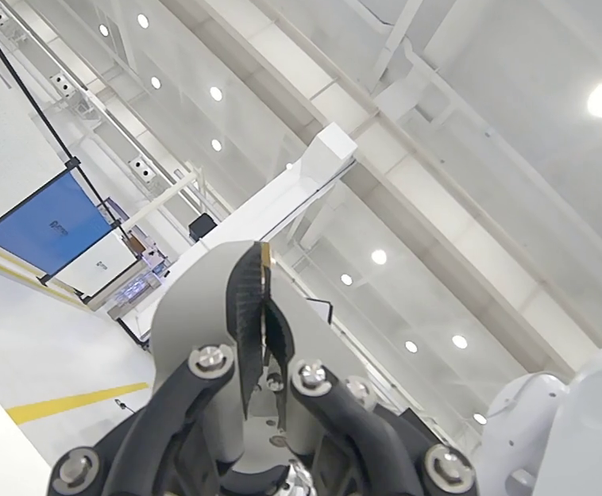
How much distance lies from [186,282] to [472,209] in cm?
611.7

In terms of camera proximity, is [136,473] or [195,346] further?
[195,346]

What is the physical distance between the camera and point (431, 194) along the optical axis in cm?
570.6

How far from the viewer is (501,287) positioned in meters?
5.431

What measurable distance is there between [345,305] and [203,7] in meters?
5.587

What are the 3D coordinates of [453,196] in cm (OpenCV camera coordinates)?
(221.6, -74.7, 572.8)

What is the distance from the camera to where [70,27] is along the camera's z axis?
733.9 centimetres

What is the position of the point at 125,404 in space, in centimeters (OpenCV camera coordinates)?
(-156.6, 139.6, 318.6)

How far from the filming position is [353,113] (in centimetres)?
587.1

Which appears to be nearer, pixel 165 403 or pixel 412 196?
pixel 165 403

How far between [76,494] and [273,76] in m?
6.344

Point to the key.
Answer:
[265,256]

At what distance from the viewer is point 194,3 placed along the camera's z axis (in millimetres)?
5934

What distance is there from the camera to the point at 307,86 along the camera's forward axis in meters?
5.892

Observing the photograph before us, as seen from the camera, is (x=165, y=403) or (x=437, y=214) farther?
(x=437, y=214)

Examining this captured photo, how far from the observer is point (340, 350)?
115mm

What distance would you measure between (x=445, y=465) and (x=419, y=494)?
0.47 inches

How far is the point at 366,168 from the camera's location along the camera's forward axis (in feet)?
18.960
